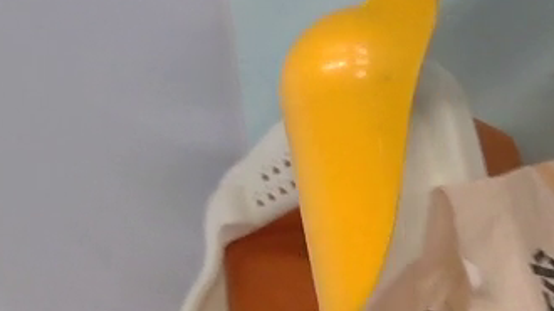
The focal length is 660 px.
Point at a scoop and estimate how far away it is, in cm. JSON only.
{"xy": [351, 71], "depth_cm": 22.4}
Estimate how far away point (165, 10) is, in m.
0.764
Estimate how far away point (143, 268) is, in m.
0.666
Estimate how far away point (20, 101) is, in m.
0.644
